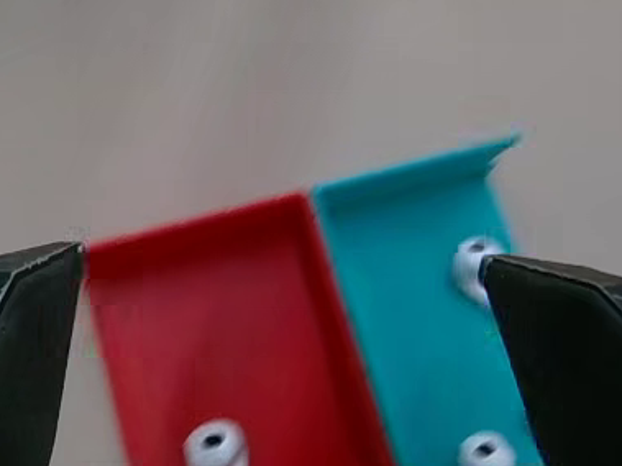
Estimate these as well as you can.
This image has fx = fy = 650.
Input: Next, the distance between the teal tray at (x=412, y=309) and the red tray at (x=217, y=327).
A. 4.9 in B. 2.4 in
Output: B. 2.4 in
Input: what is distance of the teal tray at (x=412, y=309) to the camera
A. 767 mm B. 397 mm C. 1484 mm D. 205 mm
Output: D. 205 mm
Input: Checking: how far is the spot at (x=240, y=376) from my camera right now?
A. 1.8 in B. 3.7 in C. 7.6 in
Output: C. 7.6 in
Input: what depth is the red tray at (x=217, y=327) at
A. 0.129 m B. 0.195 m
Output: B. 0.195 m
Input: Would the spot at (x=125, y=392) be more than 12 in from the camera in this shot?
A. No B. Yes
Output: A. No
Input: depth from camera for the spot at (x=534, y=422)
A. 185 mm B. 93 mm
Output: B. 93 mm
